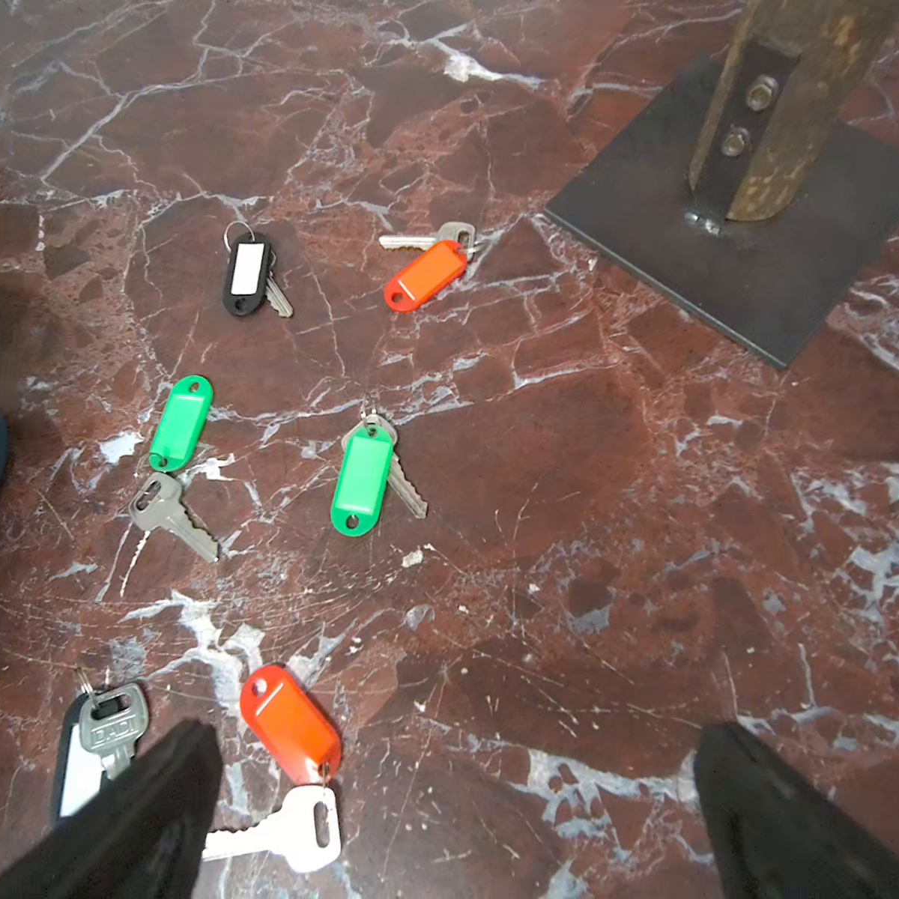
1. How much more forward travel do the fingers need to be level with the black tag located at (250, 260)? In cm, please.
22.8 cm
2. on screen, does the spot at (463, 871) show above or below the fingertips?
below
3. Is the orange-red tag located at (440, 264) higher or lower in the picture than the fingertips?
higher
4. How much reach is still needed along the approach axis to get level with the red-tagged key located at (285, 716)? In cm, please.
7.1 cm
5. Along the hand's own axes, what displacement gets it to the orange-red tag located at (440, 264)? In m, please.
0.011 m to the left / 0.052 m up / 0.216 m forward
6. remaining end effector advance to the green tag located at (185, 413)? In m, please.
0.167 m
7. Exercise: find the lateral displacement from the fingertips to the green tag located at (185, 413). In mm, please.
136 mm to the left
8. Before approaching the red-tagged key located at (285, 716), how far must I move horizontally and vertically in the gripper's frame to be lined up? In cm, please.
6.8 cm to the left / 8.6 cm down
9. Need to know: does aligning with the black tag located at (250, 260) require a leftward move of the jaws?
yes
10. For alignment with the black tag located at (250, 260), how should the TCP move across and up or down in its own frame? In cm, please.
11.5 cm to the left / 5.3 cm up
